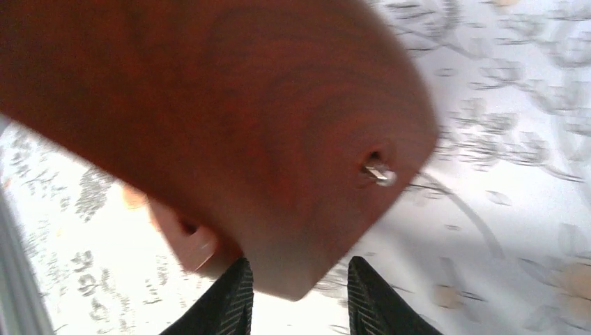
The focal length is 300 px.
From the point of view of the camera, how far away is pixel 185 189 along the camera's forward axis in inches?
3.08

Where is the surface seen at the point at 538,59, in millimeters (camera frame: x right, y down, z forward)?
(98, -45, 120)

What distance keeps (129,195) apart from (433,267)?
0.212 meters

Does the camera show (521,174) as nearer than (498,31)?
Yes

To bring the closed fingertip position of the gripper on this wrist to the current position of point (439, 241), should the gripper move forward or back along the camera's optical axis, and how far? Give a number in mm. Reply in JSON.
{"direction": "forward", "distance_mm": 21}

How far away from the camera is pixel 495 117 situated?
12.1cm

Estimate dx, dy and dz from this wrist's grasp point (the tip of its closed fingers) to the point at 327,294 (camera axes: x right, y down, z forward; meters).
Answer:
(0.012, 0.021, 0.035)

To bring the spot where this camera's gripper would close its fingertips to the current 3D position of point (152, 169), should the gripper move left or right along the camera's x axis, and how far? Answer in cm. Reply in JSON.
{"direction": "left", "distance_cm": 3.6}

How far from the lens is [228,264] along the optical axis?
9.9 centimetres

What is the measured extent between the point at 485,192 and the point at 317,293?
0.081m

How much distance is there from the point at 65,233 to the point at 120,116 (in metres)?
0.259

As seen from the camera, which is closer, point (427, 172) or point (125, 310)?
point (427, 172)

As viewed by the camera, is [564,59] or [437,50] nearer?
[564,59]

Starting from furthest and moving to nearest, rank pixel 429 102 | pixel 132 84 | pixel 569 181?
pixel 429 102
pixel 569 181
pixel 132 84

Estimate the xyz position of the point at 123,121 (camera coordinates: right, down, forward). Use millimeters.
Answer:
(-37, -10, 63)

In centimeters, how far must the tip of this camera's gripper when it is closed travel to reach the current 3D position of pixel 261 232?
2.0

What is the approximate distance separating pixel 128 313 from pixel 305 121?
0.587 ft

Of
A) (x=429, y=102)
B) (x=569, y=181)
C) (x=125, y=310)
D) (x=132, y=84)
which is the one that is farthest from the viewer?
(x=125, y=310)

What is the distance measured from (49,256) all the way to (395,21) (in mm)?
321

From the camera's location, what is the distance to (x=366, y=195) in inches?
4.76

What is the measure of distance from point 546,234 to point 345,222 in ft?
0.227

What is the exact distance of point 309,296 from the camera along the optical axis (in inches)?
5.29

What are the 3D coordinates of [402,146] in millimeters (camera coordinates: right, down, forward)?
(42, -9, 118)

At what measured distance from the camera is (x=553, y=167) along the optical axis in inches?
4.20

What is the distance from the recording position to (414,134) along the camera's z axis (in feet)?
0.391

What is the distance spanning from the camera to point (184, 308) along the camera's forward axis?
0.544ft

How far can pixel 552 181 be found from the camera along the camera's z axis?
0.106m
